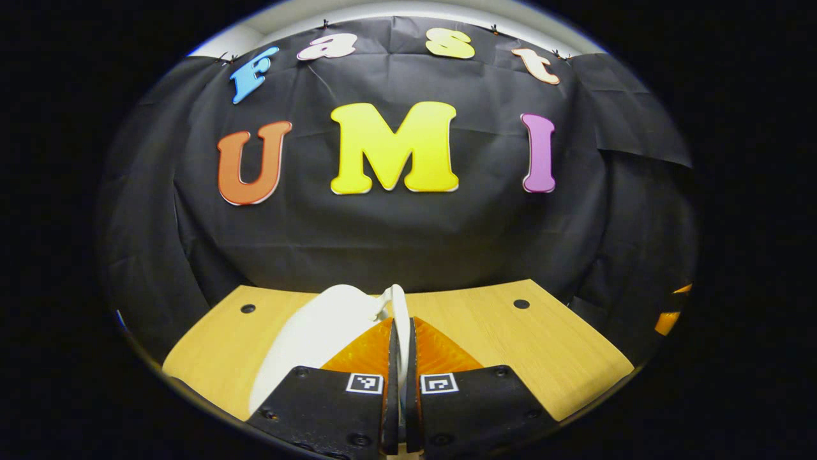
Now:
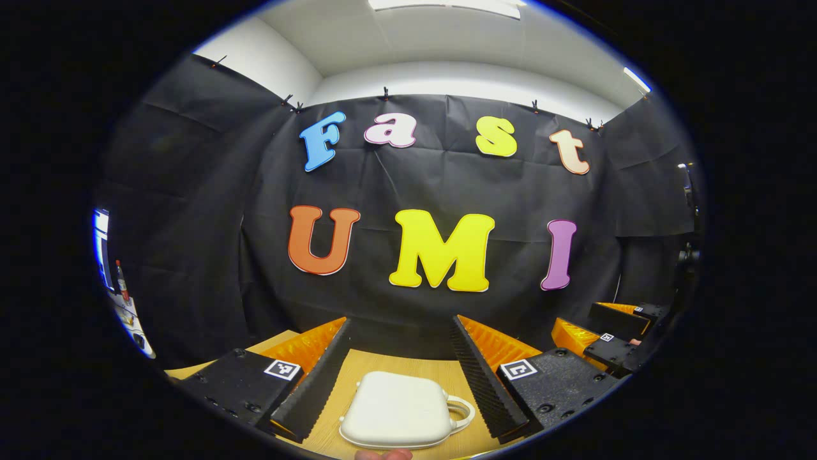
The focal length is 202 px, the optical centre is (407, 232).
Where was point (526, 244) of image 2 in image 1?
[498, 136]
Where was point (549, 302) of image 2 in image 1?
[537, 214]
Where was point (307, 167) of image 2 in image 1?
[236, 99]
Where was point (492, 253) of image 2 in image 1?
[457, 145]
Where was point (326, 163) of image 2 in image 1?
[255, 89]
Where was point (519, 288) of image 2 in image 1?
[497, 187]
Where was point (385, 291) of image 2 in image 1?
[330, 205]
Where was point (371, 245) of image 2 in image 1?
[306, 153]
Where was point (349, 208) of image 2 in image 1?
[279, 121]
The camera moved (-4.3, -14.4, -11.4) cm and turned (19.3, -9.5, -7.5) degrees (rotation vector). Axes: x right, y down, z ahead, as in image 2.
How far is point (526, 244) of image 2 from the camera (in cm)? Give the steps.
Same point in image 1: (498, 136)
Lens distortion: too large to triangulate
Depth ≈ 60.3 cm
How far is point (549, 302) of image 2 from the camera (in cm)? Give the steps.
Same point in image 1: (537, 214)
Lens distortion: too large to triangulate
Depth ≈ 57.2 cm
